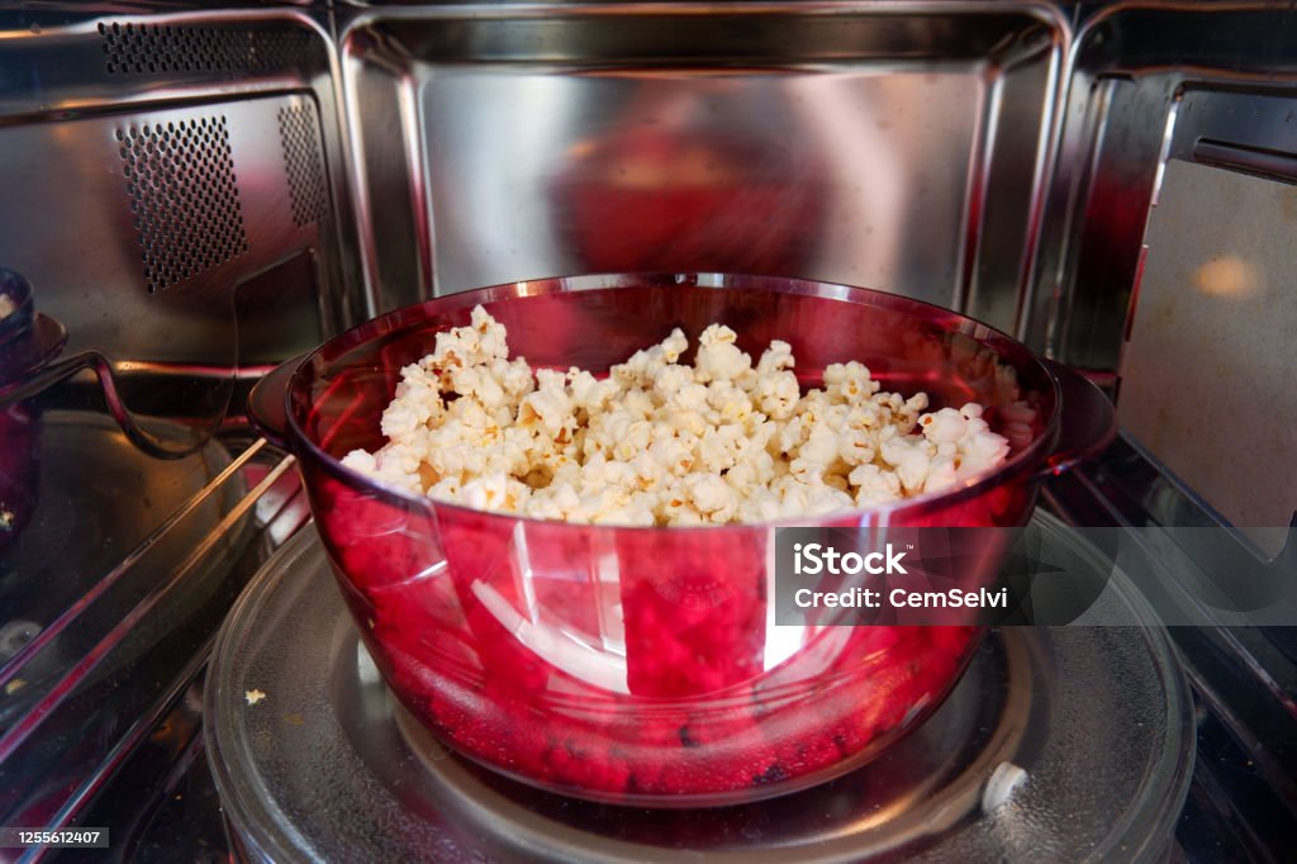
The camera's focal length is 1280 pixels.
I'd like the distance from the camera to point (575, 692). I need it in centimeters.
31.4cm
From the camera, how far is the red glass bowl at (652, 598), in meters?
0.299m
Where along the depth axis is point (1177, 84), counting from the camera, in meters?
0.440m
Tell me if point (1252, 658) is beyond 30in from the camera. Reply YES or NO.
NO
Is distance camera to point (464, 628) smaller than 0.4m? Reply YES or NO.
YES
